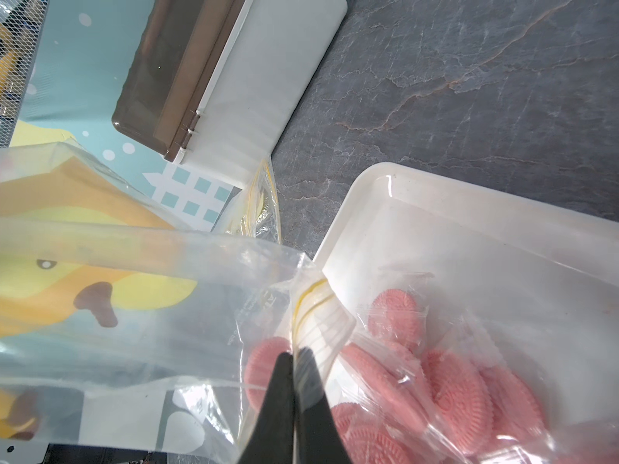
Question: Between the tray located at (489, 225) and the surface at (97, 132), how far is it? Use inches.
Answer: 23.7 in.

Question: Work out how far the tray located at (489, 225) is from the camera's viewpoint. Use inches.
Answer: 6.7 in.

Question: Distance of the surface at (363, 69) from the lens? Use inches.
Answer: 12.7 in.

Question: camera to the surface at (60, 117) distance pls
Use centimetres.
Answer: 41.6 cm.

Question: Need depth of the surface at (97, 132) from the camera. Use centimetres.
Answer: 45.0 cm.

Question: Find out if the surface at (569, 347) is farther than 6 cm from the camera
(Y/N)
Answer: Y.

